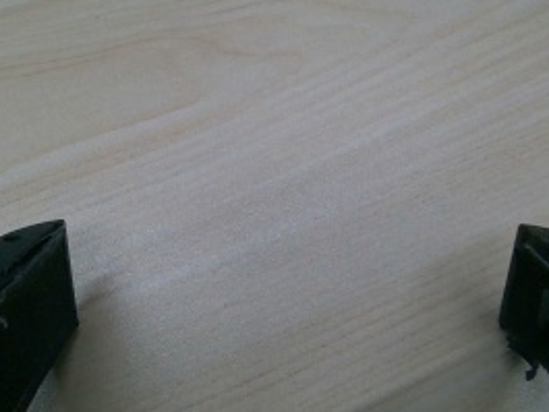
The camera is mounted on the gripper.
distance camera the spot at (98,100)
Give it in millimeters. 126mm
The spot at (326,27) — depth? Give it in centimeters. 14.3cm
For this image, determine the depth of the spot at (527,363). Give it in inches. 3.9in
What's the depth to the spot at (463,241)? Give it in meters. 0.112m
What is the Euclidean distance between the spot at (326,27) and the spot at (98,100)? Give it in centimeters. 7.3cm
